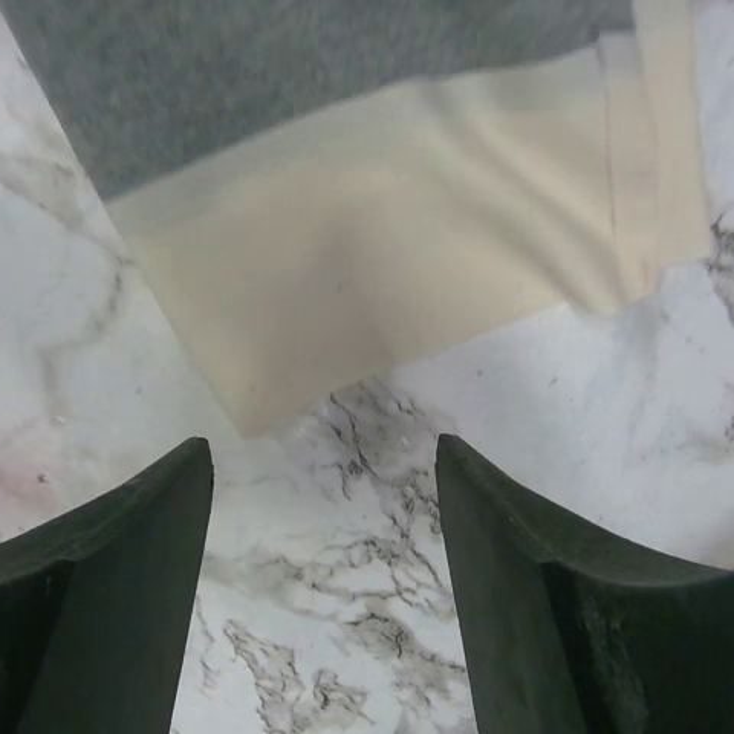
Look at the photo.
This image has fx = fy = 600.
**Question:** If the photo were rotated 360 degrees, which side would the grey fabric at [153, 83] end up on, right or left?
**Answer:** Left

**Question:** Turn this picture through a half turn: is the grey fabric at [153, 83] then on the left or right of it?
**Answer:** Right

